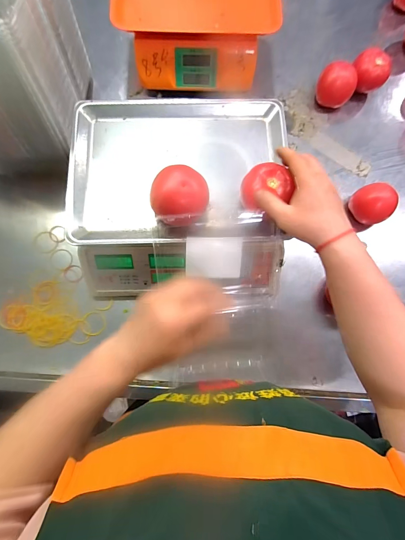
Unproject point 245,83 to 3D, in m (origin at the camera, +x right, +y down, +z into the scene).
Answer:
(0.085, -0.374, 0.547)

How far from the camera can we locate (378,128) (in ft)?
1.85

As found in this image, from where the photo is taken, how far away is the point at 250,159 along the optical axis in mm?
441

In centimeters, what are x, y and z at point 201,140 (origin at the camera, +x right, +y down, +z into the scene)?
(-0.1, -21.4, 45.0)

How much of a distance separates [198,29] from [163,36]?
0.210 ft

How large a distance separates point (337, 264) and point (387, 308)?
6.6 cm

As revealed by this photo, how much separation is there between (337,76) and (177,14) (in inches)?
12.65

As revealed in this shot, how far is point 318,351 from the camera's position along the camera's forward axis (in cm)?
48.2

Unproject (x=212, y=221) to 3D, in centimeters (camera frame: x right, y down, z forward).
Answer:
(1.6, -7.6, 42.7)

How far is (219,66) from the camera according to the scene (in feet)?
1.75

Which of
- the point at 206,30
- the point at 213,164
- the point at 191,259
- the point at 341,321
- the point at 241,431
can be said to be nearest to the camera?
the point at 241,431

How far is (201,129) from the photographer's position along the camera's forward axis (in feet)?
1.49

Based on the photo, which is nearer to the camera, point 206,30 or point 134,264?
point 134,264

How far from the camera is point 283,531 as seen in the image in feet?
0.57

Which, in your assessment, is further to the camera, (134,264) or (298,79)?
(298,79)

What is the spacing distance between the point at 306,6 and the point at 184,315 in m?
0.79

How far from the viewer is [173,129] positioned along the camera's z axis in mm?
450

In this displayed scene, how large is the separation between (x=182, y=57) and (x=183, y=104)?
0.480ft

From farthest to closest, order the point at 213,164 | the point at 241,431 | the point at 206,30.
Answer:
the point at 206,30 → the point at 213,164 → the point at 241,431

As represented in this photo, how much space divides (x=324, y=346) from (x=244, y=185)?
314 millimetres

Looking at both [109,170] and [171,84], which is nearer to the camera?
[109,170]

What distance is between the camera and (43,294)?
0.48 m

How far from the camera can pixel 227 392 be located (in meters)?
0.28
